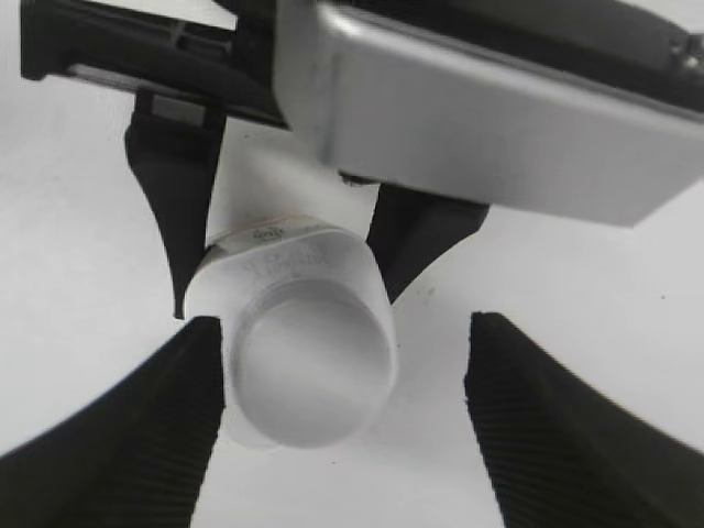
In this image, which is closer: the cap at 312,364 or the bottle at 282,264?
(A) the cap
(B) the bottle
(A)

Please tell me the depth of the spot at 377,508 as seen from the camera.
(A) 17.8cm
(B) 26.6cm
(B)

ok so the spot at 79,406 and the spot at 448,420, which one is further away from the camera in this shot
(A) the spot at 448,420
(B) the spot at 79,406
(A)

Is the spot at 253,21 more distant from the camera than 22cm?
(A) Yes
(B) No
(B)

